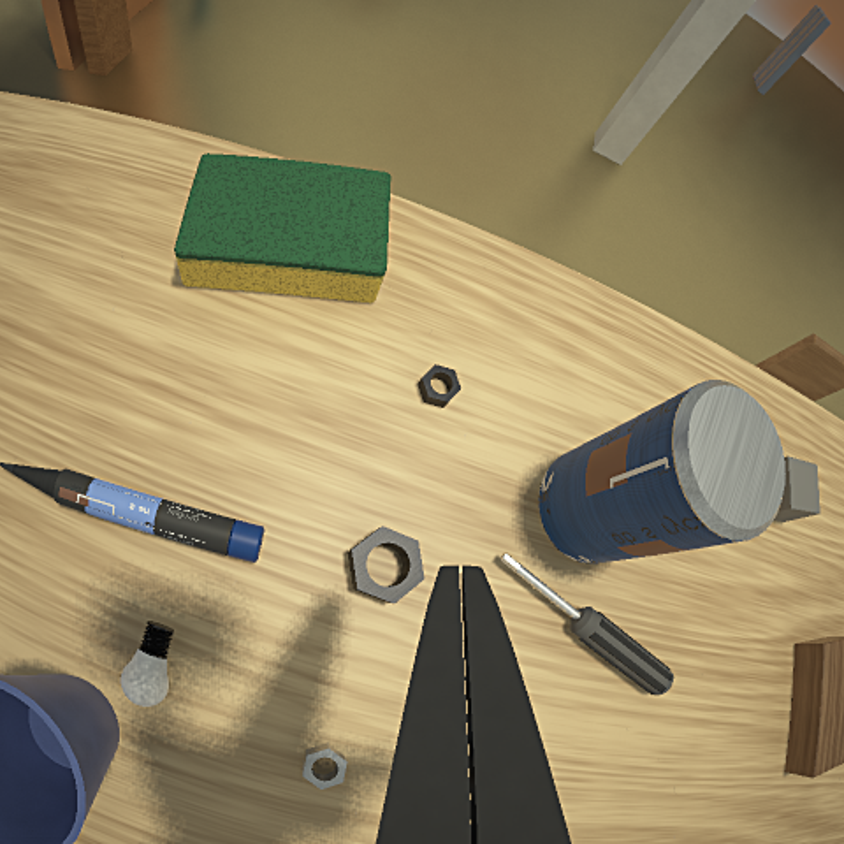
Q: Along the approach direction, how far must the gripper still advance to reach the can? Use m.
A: I'd say 0.054 m.
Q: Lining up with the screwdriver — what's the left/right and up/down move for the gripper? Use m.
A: Move 0.086 m to the right and 0.123 m down.
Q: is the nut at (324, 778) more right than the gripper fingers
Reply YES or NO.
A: NO
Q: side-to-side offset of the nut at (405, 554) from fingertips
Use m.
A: It comes to 0.020 m to the left.
